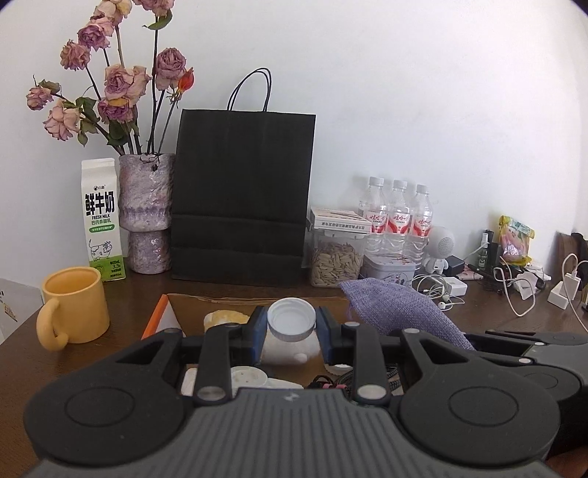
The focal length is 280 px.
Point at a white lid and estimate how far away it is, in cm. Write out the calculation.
Position in the image: (290, 316)
Opposite edges: (291, 297), (291, 342)
Apparent span = 342 - 297 = 45 px
Physical span: about 2.3 cm
Distance from the camera = focal length * physical span / apparent span = 280 * 2.3 / 45 = 14.3 cm
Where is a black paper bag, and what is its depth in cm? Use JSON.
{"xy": [241, 176], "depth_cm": 47.3}
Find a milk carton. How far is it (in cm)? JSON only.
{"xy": [99, 173], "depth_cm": 39.3}
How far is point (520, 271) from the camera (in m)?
0.610
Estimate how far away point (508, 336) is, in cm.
14.2
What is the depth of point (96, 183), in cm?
38.8
